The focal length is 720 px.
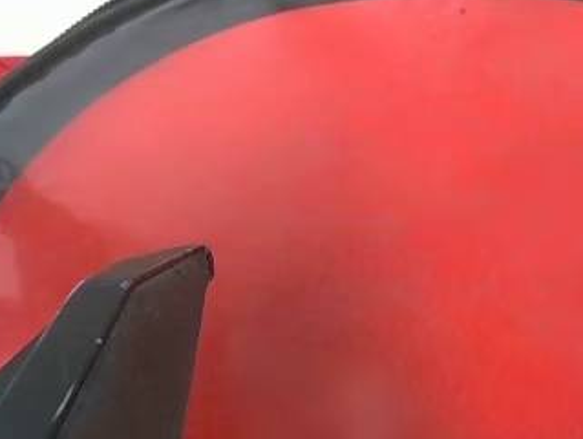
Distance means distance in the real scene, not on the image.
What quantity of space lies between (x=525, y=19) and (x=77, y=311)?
0.106 meters

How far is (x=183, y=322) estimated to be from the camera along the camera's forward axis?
0.090 m

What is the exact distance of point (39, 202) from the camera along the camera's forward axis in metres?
0.138

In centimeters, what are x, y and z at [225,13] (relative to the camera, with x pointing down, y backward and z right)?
(-4.4, -15.7, -1.4)

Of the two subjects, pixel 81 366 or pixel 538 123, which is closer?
pixel 81 366

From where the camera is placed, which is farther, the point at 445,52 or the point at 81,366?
the point at 445,52

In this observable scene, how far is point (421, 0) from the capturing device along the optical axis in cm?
14.9

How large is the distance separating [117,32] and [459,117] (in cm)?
7.6

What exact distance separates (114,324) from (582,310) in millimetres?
67

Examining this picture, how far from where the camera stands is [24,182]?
5.59 inches

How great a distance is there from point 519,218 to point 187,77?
7.3 centimetres

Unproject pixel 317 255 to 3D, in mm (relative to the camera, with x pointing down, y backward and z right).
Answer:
(6, -116, 4)

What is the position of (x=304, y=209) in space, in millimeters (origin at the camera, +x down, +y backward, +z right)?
(-2, -123, 2)

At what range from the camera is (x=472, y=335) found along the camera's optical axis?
103 millimetres

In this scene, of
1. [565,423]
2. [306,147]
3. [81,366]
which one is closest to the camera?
[81,366]

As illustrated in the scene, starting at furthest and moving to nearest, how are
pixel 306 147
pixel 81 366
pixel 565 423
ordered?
1. pixel 306 147
2. pixel 565 423
3. pixel 81 366

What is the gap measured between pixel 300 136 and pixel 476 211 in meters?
0.037

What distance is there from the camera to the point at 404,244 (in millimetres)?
114

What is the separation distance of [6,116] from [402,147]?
0.080m

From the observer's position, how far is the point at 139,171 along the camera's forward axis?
0.453 feet

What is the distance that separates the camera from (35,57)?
0.514ft

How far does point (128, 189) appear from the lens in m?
0.136
